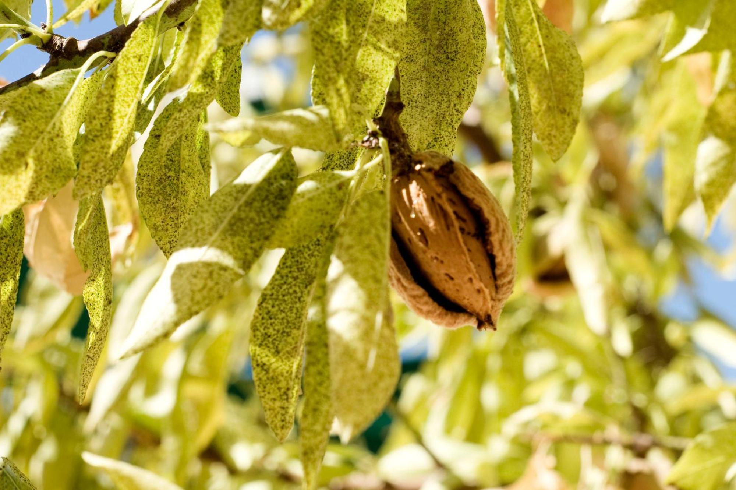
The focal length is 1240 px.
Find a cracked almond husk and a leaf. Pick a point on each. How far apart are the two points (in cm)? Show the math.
Cracked almond husk: at (449, 244), depth ≈ 29.4 cm
Leaf: at (362, 316), depth ≈ 23.4 cm
Difference in the image plane ≈ 2.4 cm
Depth difference = 29.4 − 23.4 = 6.0 cm
Straight-line distance = √(difference in the image plane² + depth difference²) = √(2.4² + 6.0²) = 6.5 cm
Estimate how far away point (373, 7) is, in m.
0.280
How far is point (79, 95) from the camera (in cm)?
28.3
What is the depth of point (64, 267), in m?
0.361
